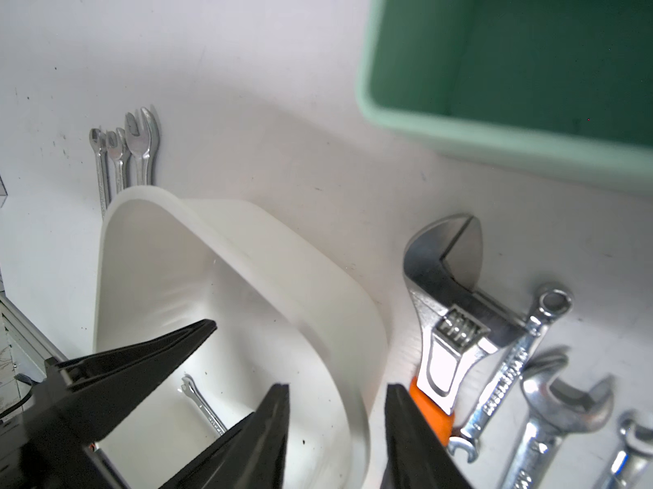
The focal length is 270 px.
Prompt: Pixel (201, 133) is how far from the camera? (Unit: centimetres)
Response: Its depth is about 18.1 cm.

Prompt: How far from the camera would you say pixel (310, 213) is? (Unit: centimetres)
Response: Looks like 15.3 cm.

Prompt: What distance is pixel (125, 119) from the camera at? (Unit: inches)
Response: Close to 8.5 in.

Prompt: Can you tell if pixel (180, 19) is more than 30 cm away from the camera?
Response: No

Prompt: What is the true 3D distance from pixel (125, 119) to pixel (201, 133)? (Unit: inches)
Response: About 3.4 in apart.

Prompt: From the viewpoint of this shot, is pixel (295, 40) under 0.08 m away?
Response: No

